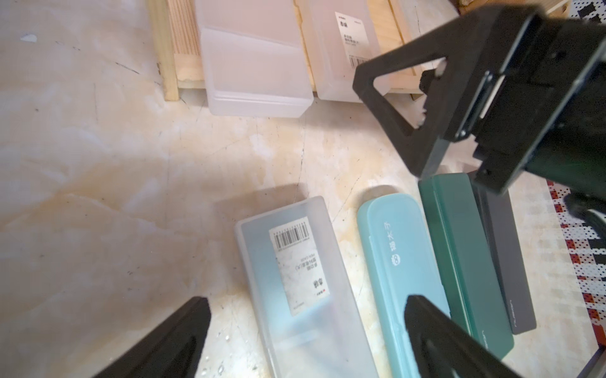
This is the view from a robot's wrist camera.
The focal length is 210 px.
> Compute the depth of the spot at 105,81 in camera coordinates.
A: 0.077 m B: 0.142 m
B
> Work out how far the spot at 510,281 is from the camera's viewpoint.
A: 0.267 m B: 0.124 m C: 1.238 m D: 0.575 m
A
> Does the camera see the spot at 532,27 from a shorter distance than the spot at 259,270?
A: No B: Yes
B
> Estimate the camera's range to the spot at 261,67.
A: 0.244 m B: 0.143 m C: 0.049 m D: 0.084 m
B
